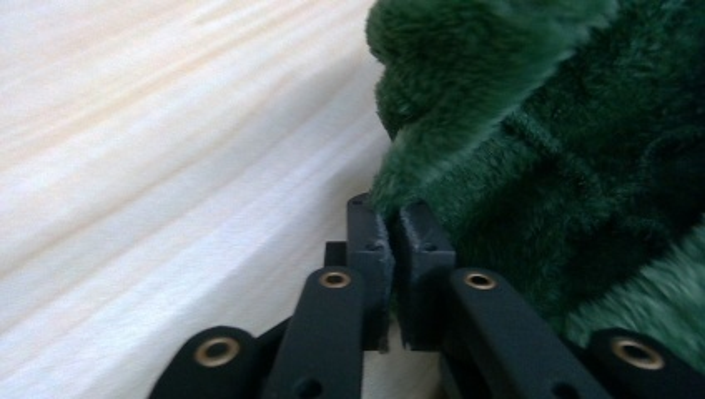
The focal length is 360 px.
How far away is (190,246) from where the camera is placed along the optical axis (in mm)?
116

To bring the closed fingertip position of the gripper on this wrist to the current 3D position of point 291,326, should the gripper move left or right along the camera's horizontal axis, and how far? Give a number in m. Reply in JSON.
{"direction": "left", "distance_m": 0.020}

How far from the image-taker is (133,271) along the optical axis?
109mm

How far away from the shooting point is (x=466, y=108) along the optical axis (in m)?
0.082

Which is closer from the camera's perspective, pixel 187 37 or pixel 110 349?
pixel 110 349

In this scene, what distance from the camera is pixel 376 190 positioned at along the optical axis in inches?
3.76

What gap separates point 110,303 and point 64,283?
0.015 meters

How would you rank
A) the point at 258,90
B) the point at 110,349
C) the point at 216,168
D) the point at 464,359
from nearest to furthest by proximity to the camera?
the point at 464,359 → the point at 110,349 → the point at 216,168 → the point at 258,90

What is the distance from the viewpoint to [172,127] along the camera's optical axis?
0.442 feet

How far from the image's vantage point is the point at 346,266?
0.082 m

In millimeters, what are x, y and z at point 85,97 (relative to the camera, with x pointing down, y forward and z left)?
(-38, 132, 98)

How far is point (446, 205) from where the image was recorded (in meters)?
0.115

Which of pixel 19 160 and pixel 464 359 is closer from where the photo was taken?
pixel 464 359

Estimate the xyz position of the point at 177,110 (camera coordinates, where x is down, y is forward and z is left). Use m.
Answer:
(-0.034, 0.138, 0.067)

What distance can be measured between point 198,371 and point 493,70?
0.080m

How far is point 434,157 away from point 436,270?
0.091 feet

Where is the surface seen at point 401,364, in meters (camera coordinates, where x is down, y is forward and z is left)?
(0.052, 0.113, -0.016)

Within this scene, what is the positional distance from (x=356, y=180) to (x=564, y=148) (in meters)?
0.078

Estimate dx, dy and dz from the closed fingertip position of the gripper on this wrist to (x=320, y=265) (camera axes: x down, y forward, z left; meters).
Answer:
(0.016, 0.010, 0.021)

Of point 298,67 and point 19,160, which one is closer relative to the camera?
point 19,160

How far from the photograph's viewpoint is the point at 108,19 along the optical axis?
0.497ft

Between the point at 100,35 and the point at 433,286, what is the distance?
0.164 metres

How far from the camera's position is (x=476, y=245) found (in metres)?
0.120

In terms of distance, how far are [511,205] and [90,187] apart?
140 mm

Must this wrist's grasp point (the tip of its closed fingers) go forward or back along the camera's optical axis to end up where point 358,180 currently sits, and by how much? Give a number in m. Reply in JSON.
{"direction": "forward", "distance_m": 0.030}

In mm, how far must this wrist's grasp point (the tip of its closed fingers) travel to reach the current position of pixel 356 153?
44

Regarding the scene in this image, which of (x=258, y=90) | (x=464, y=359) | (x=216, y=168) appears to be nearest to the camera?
(x=464, y=359)
